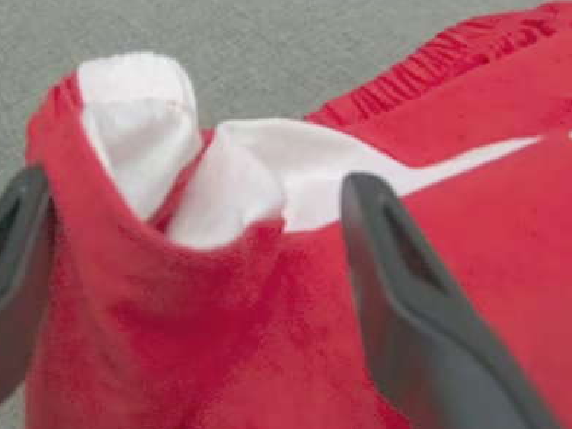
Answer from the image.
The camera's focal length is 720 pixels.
Query: What is the depth value of the spot at <400, 307>? Roughly is fine.
Result: 0.08 meters
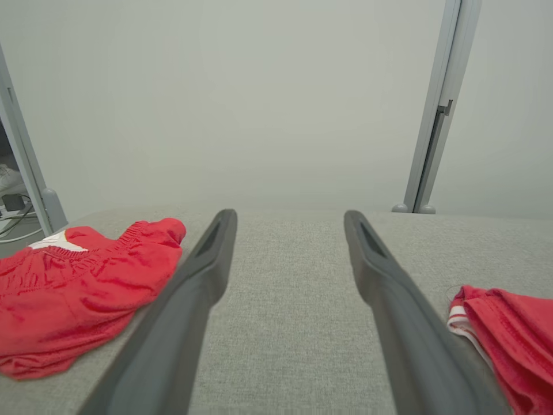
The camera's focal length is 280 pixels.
Query: What is the depth value of the crumpled garment at <57, 294>? Roughly is fine.
Result: 0.22 meters
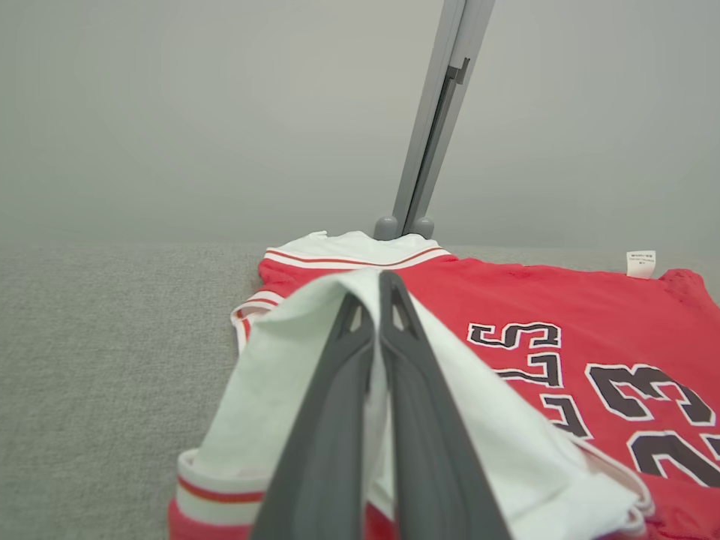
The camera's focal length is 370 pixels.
Query: What is the depth value of the wall at <132, 113>? Roughly is fine.
Result: 0.47 meters
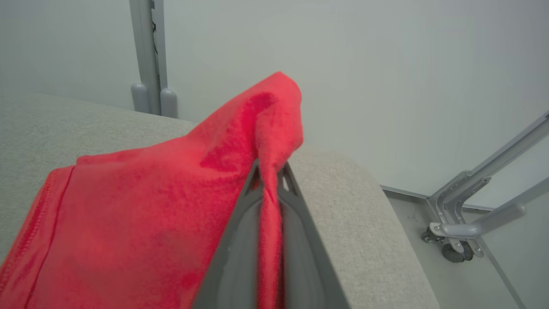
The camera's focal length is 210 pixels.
Query: What is the depth value of the spot at <61, 148>? Roughly is fine.
Result: 0.20 meters
